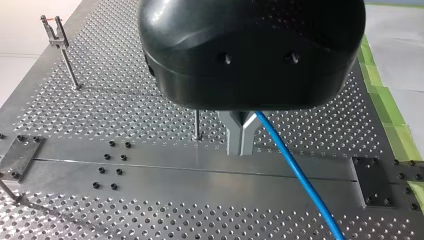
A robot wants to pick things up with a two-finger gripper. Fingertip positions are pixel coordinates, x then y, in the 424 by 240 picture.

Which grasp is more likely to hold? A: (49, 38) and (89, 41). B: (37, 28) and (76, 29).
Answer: B

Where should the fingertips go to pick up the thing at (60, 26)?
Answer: [[42, 36], [64, 25]]

